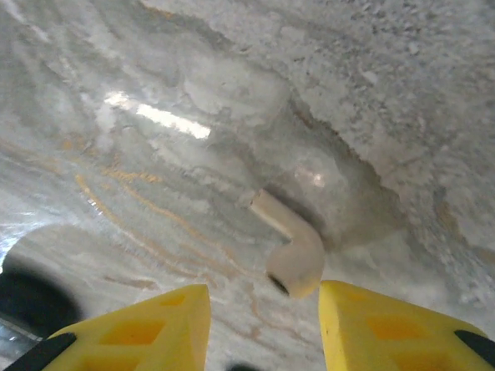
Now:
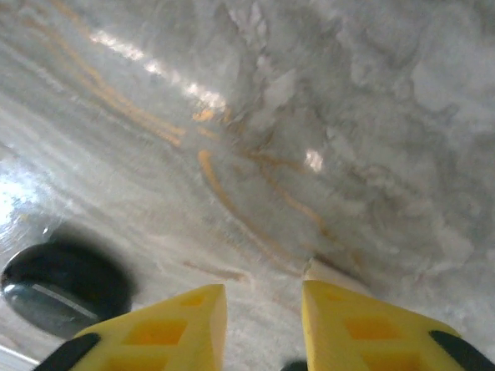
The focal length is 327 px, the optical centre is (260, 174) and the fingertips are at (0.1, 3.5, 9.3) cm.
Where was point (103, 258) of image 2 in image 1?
[44, 283]
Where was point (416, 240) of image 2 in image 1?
[263, 228]
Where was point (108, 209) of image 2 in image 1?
[33, 236]
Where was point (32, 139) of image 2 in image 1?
out of view
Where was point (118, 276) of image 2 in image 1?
[62, 298]
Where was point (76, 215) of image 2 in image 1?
[12, 246]
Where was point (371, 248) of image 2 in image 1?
[233, 241]
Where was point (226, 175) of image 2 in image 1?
[101, 192]
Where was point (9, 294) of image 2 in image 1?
out of view
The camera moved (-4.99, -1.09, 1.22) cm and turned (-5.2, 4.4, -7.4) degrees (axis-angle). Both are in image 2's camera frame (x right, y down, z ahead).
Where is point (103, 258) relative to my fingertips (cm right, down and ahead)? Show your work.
In image 1: (44, 283)
Lens distortion: small
Without the rotation = (44, 283) rotated by (5.2, -4.4, 7.4) degrees = (0, 225)
Parallax in x = 0 - 103 = -103 px
Pixels from centre = 0 - 260 = -260 px
Depth = (focal length * move right - pixels from centre * move ahead) / parallax = (327 * (-4.99) - (-260) * 1.22) / (-103) = (-1631.73 - (-317.2)) / (-103) = -1314.53 / (-103) = 12.8 cm
Right of the camera = (x - centre x) * depth / focal length = (103 - 260) * 12.8 / 327 = -6.1 cm
Down from the camera = (y - centre y) * depth / focal length = (258 - 174) * 12.8 / 327 = 3.3 cm
From the fingertips = (right, down, depth) - fingertips = (-6.1, 3.3, 12.8) - (0.1, 3.5, 9.3) = (-6.2, -0.2, 3.5) cm
Is that point where the fingertips would close? no
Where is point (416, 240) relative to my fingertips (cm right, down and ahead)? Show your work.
In image 1: (263, 228)
Lens distortion: small
Without the rotation = (263, 228) rotated by (5.2, -4.4, 7.4) degrees = (233, 196)
Parallax in x = 233 - 416 = -183 px
Pixels from centre = 233 - 260 = -27 px
Depth = (focal length * move right - pixels from centre * move ahead) / parallax = (327 * (-4.99) - (-27) * 1.22) / (-183) = (-1631.73 - (-32.94)) / (-183) = -1598.79 / (-183) = 8.7 cm
Right of the camera = (x - centre x) * depth / focal length = (416 - 260) * 8.7 / 327 = 4.2 cm
Down from the camera = (y - centre y) * depth / focal length = (240 - 174) * 8.7 / 327 = 1.8 cm
From the fingertips = (right, down, depth) - fingertips = (4.2, 1.8, 8.7) - (0.1, 3.5, 9.3) = (4.1, -1.7, -0.6) cm
Is that point where the fingertips would close? maybe
